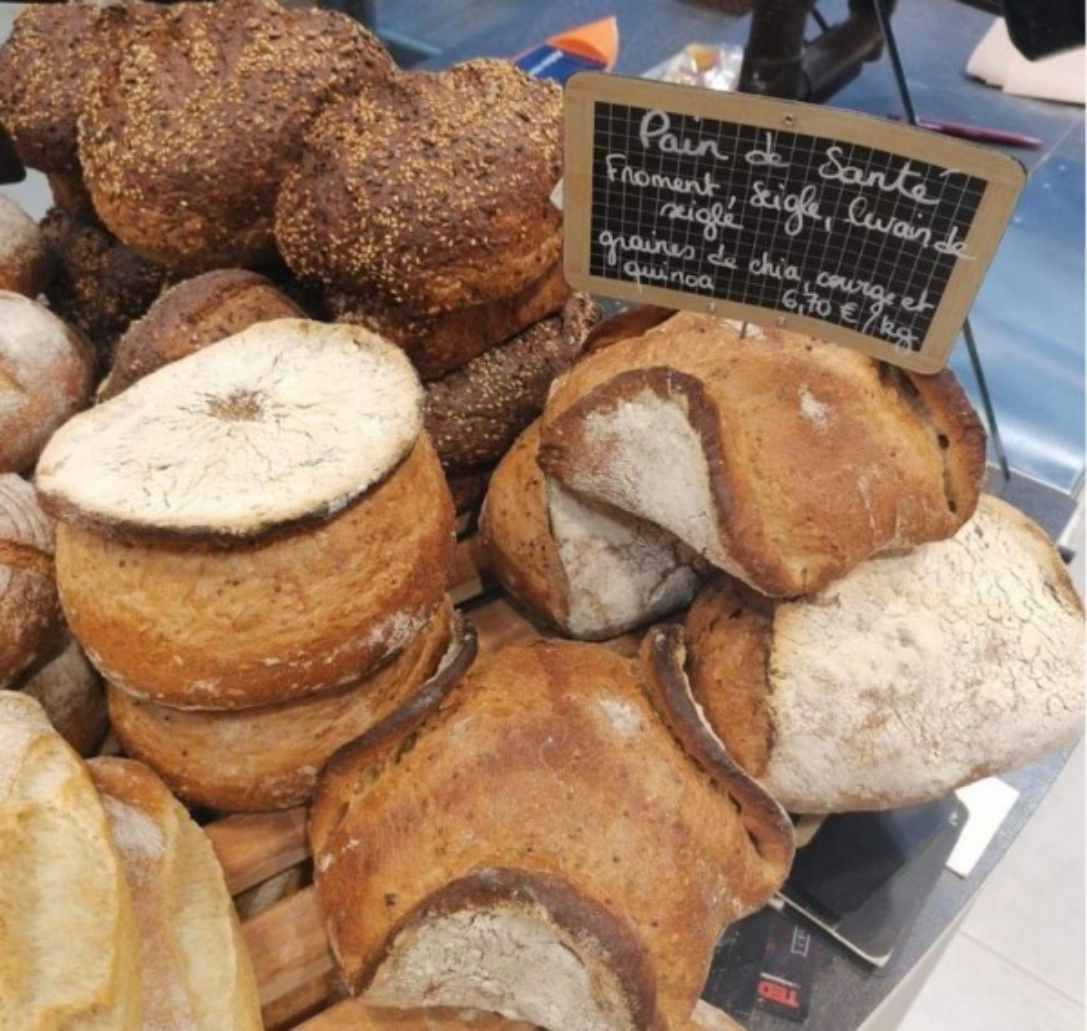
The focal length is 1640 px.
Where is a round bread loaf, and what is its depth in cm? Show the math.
Position in the image: (252, 519)
Edges: (71, 624), (419, 417)
Size in the image = √((419 − 71)² + (624 − 417)²) = 405 px
Real size ≈ 17.9 cm
Distance from the camera = focal length × real size ÷ size in the image = 1640 × 17.9 ÷ 405 = 72.5 cm
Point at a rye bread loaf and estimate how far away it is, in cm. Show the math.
Position in the image: (765, 448)
Edges: (544, 415), (979, 481)
Size in the image = √((979 − 544)² + (481 − 415)²) = 440 px
Real size ≈ 20.2 cm
Distance from the camera = focal length × real size ÷ size in the image = 1640 × 20.2 ÷ 440 = 75.3 cm
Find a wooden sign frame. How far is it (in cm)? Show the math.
Position in the image: (807, 131)
Edges: (567, 156), (995, 250)
Size in the image = √((995 − 567)² + (250 − 156)²) = 438 px
Real size ≈ 18.9 cm
Distance from the camera = focal length × real size ÷ size in the image = 1640 × 18.9 ÷ 438 = 70.8 cm
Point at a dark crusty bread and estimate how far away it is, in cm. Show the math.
Position in the image: (542, 850)
Edges: (317, 868), (785, 821)
Size in the image = √((785 − 317)² + (868 − 821)²) = 470 px
Real size ≈ 20.8 cm
Distance from the camera = focal length × real size ÷ size in the image = 1640 × 20.8 ÷ 470 = 72.6 cm
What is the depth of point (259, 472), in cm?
71.7
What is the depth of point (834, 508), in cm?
73.5
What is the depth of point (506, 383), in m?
0.944
